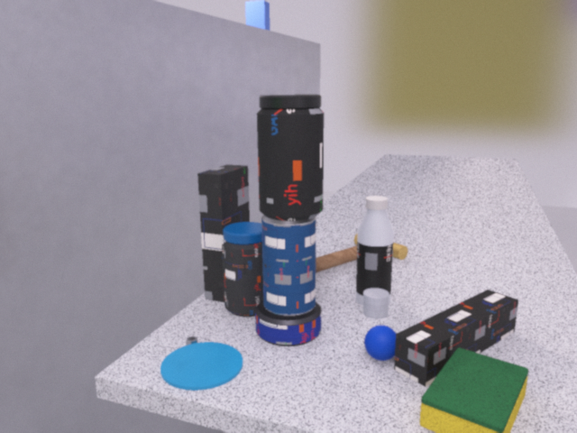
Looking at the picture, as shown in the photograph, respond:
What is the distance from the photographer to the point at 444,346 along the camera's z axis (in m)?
0.514

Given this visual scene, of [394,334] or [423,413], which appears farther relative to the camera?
[394,334]

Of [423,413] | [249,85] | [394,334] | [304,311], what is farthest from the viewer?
[249,85]

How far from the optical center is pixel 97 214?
3.166ft

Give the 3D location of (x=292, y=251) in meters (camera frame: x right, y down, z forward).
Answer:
(0.005, 0.040, 0.563)

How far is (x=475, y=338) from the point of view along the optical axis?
555 millimetres

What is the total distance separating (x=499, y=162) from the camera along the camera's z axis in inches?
76.86

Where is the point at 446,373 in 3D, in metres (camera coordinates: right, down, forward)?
(0.156, 0.154, 0.478)

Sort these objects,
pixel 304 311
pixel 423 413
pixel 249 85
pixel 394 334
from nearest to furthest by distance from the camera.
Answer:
pixel 423 413
pixel 394 334
pixel 304 311
pixel 249 85

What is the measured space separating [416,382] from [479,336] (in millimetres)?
102

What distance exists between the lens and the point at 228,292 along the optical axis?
66.1 centimetres

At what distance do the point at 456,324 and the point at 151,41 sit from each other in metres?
0.893

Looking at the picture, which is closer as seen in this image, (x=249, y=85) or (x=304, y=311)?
(x=304, y=311)

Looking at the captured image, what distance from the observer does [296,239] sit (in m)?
0.560

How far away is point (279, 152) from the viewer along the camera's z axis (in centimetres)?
53.0

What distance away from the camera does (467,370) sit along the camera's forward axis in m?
0.482

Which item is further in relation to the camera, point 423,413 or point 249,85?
point 249,85

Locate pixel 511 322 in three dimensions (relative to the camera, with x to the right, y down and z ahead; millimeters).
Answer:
(279, 133, 607)

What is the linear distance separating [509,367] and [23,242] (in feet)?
2.454

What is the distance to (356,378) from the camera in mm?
524

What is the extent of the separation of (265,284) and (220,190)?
0.506 ft

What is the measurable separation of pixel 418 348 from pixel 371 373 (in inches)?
2.46

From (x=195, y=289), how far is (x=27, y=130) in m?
0.674
